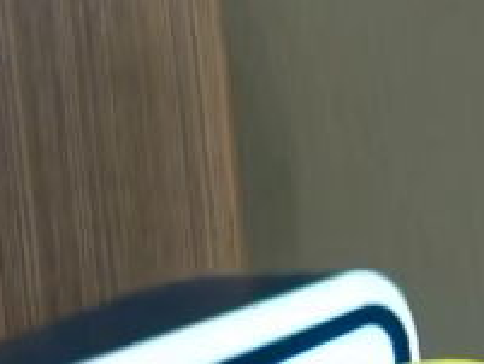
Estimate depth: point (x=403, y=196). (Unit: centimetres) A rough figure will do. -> 29 centimetres
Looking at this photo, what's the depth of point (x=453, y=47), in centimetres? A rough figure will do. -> 27 centimetres
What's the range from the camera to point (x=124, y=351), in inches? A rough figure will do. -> 6 inches
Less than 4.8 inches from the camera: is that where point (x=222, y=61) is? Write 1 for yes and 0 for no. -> 0
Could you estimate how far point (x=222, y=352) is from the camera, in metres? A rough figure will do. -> 0.17 metres
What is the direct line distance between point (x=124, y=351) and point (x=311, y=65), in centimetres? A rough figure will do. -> 17 centimetres
